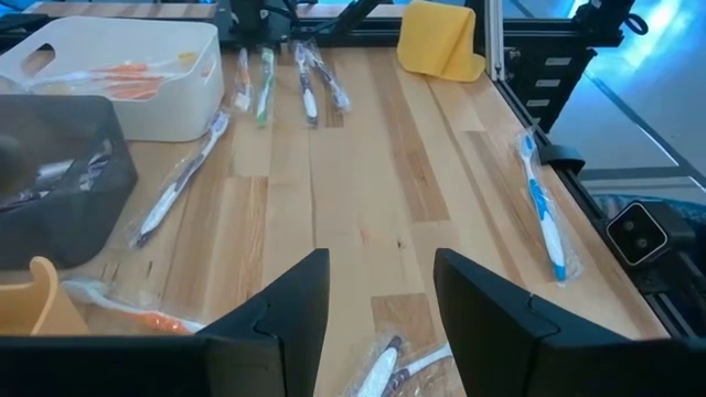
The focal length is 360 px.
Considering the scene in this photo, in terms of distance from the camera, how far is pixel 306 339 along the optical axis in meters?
0.071

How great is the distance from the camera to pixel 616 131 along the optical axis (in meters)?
1.895

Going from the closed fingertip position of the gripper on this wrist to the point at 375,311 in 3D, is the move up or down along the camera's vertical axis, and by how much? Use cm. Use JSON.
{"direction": "down", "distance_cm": 6.7}

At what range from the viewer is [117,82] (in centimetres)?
39.3

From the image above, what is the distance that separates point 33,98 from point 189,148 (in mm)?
136

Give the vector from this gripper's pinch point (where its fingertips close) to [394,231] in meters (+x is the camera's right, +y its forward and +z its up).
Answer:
(0.026, 0.226, -0.008)

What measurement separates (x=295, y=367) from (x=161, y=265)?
0.926 ft

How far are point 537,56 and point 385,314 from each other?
0.570 metres

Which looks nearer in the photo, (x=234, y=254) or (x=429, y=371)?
(x=429, y=371)

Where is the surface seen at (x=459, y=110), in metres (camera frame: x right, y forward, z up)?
(0.139, 0.475, 0.121)

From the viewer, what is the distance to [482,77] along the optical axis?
21.14 inches

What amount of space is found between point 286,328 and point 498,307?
41 mm

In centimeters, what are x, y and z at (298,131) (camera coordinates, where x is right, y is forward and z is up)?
(-6.8, 42.8, 8.4)

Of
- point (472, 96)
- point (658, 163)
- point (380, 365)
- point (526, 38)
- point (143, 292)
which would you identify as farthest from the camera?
point (658, 163)

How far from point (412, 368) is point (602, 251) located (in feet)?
0.713

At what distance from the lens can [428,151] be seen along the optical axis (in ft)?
1.363

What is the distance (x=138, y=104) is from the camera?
14.36 inches

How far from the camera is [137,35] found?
438mm

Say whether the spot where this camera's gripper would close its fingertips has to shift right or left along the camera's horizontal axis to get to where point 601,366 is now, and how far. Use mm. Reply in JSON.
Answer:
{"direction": "right", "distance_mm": 22}

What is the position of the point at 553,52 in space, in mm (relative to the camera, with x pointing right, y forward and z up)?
(347, 621, 262)

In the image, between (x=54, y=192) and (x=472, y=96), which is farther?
(x=472, y=96)

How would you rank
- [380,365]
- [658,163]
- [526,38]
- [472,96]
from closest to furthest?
1. [380,365]
2. [472,96]
3. [526,38]
4. [658,163]

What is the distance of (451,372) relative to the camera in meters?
0.252

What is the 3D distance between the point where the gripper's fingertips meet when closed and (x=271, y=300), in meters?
0.047

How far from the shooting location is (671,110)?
205.2cm

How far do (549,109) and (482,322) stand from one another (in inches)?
29.44

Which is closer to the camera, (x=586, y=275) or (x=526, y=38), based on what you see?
(x=586, y=275)
